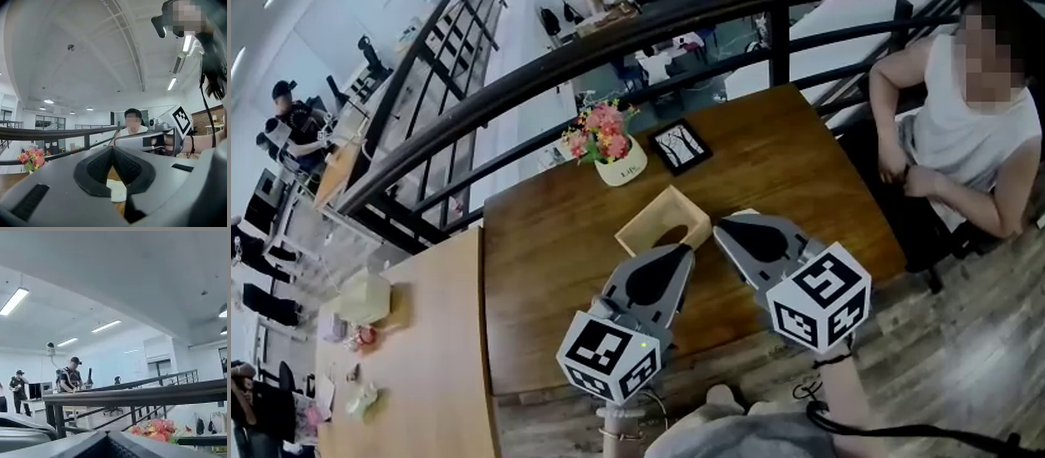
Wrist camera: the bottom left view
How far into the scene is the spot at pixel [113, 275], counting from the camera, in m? That's 2.338 m.
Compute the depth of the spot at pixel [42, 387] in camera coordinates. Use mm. Close to 4398 mm.
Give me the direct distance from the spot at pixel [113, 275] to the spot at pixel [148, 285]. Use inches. I get 46.8 in.
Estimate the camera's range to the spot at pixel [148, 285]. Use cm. 324.2 cm or so.
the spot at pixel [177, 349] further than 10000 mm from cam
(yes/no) No
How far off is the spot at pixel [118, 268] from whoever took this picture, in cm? Roughly 246.4 cm from the viewpoint.
